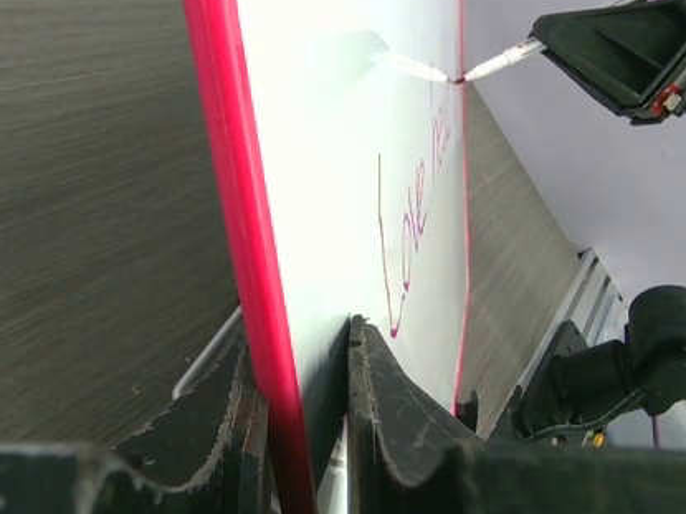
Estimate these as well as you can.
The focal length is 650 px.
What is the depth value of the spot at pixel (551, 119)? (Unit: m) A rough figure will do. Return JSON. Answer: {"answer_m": 0.82}
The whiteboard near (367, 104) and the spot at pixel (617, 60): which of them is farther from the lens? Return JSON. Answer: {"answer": "spot at pixel (617, 60)"}
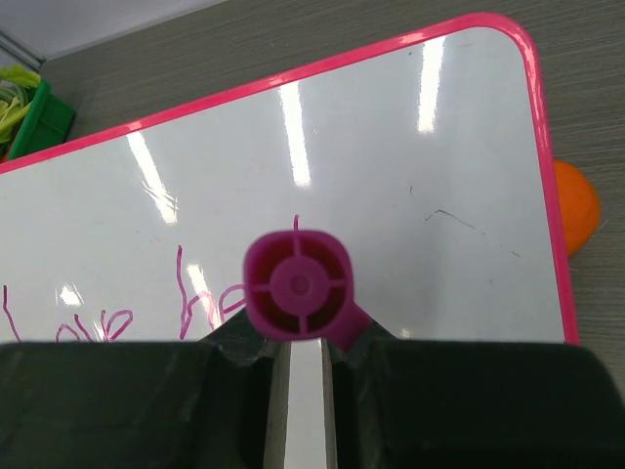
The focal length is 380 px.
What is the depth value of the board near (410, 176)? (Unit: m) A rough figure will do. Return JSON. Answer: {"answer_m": 0.18}
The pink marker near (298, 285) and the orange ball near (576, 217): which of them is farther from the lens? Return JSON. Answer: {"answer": "orange ball"}
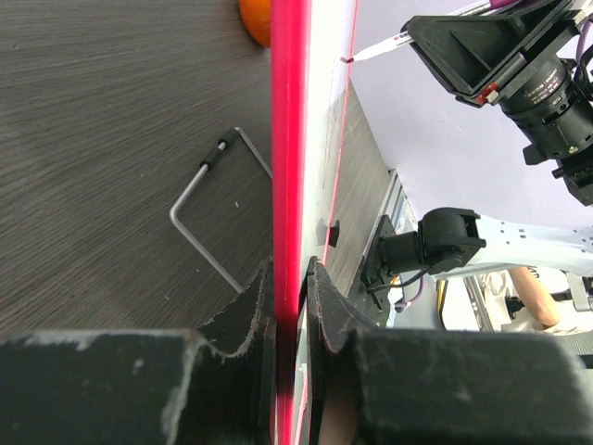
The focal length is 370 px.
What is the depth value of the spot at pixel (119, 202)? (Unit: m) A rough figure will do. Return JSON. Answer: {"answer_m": 0.23}
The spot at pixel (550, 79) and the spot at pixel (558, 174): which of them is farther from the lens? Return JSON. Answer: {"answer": "spot at pixel (558, 174)"}
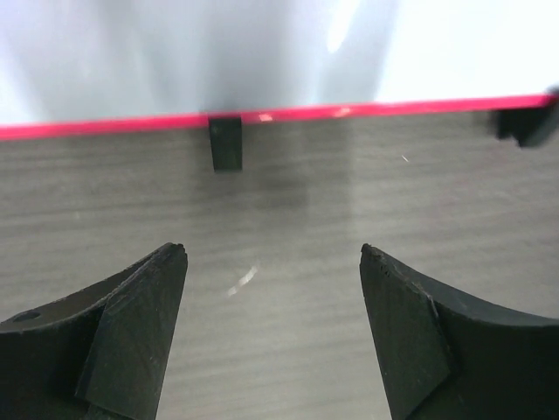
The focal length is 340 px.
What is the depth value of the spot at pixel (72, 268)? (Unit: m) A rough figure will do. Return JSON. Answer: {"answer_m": 0.18}
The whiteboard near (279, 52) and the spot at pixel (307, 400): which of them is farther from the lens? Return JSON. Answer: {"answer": "spot at pixel (307, 400)"}
